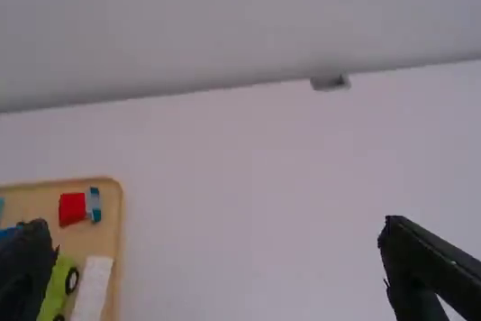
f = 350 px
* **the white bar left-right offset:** left: 0.14 m
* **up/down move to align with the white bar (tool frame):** down: 0.28 m
